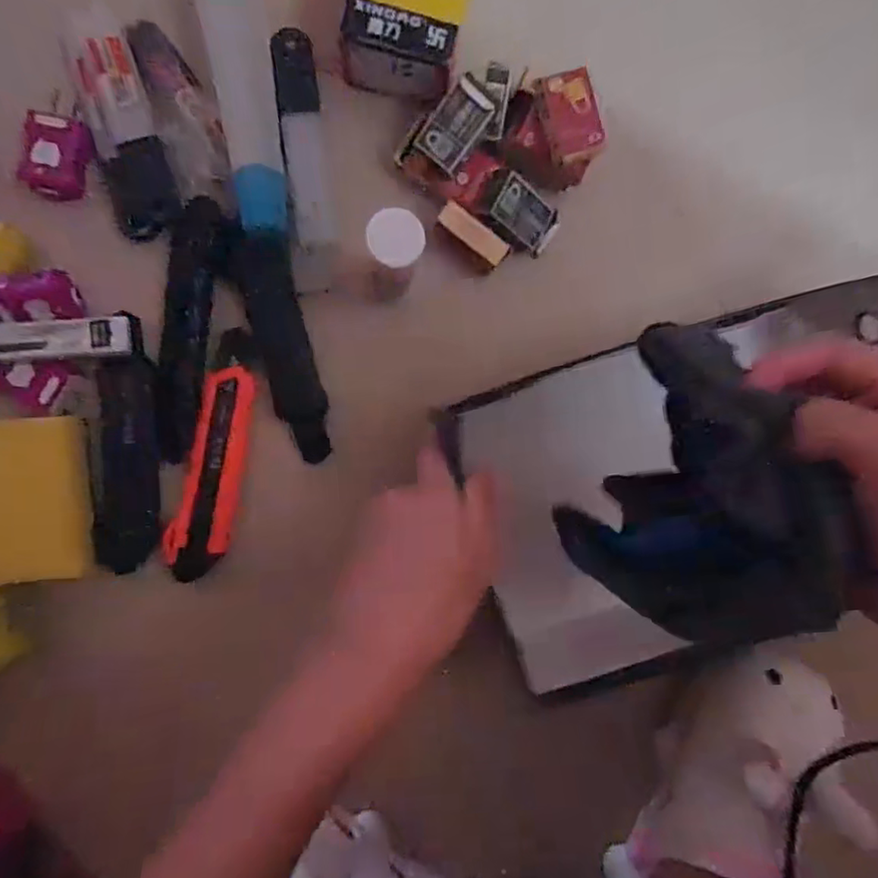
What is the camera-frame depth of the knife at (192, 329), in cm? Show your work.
Opposite edges: (202, 196), (172, 464)
True size across the line of sight ~ 17.3 cm
Apparent size = sqrt((202 - 172)**2 + (464 - 196)**2) = 270 px
Focal length ~ 610 px
Depth = focal length * true size / apparent size = 610 * 17.3 / 270 = 39.1 cm
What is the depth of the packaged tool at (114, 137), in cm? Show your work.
Opposite edges: (85, 10), (156, 238)
True size across the line of sight ~ 14.6 cm
Apparent size = sqrt((156 - 85)**2 + (238 - 10)**2) = 239 px
Depth = focal length * true size / apparent size = 610 * 14.6 / 239 = 37.3 cm
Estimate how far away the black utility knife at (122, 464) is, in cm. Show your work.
Opposite edges: (127, 357), (126, 573)
True size across the line of sight ~ 13.8 cm
Apparent size = sqrt((127 - 126)**2 + (573 - 357)**2) = 216 px
Depth = focal length * true size / apparent size = 610 * 13.8 / 216 = 39.0 cm
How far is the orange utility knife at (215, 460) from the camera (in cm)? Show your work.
Opposite edges: (243, 366), (185, 582)
True size across the line of sight ~ 14.7 cm
Apparent size = sqrt((243 - 185)**2 + (582 - 366)**2) = 224 px
Depth = focal length * true size / apparent size = 610 * 14.7 / 224 = 40.0 cm
